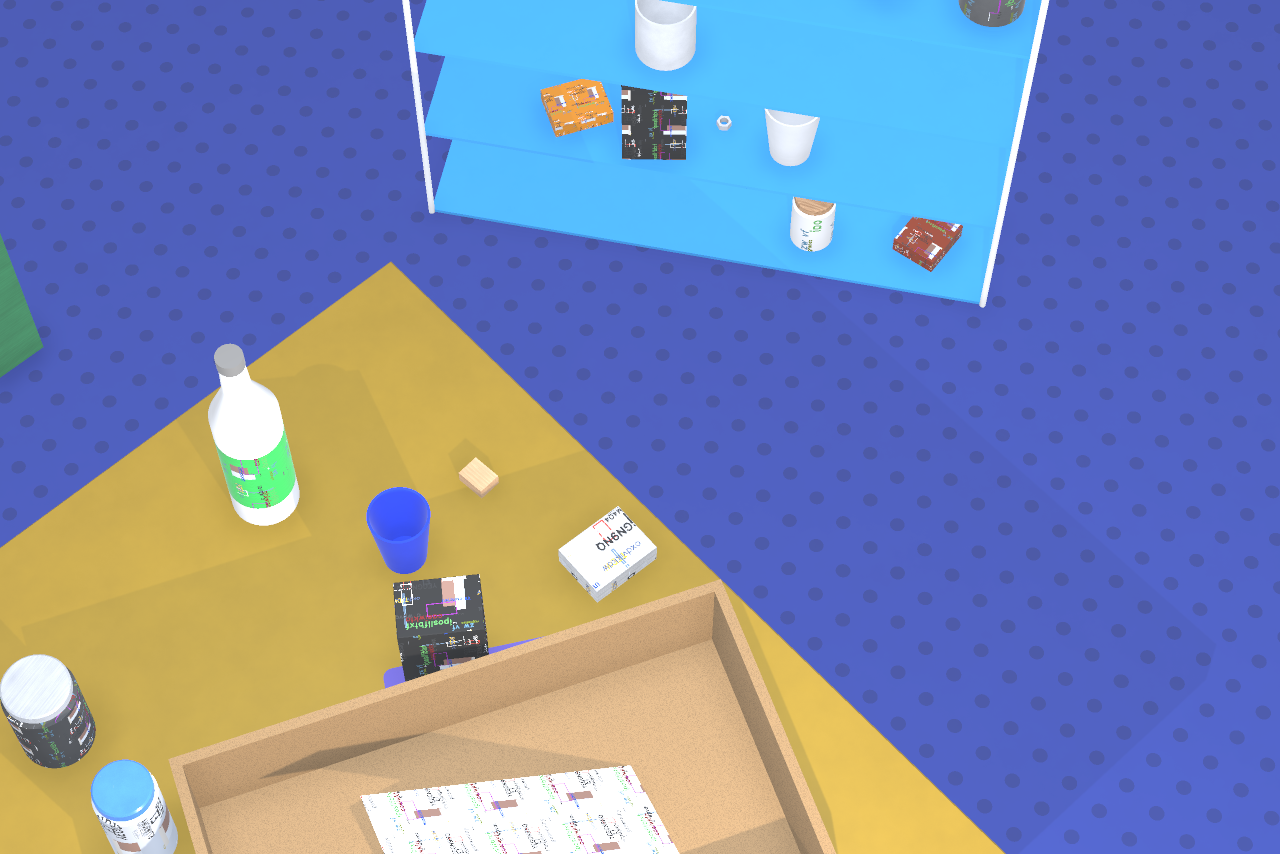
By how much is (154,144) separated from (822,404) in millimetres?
1137

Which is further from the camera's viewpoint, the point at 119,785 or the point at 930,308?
the point at 930,308

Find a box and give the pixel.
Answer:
(607, 554)

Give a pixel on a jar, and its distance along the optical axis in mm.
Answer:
(132, 810), 2586 mm

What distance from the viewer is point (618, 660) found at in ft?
9.191

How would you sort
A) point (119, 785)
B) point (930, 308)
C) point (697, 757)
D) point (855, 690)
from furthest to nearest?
point (930, 308) → point (855, 690) → point (697, 757) → point (119, 785)

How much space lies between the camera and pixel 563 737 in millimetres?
2784

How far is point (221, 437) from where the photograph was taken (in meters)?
2.757

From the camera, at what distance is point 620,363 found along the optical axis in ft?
12.766

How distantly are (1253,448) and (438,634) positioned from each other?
1.593 m

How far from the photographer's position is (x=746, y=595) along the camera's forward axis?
3.698 meters

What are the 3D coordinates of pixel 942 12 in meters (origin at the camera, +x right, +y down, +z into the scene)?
(0.401, -0.550, 3.457)

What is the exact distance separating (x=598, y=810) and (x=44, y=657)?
59.4 centimetres

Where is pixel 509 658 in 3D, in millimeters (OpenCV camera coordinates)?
(-135, 240, 2701)

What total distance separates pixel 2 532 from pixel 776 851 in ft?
4.948

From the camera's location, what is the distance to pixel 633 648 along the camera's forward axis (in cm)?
278.9

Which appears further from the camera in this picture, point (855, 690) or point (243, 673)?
point (855, 690)

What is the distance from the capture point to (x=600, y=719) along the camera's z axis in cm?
279.4

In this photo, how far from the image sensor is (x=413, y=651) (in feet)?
8.900
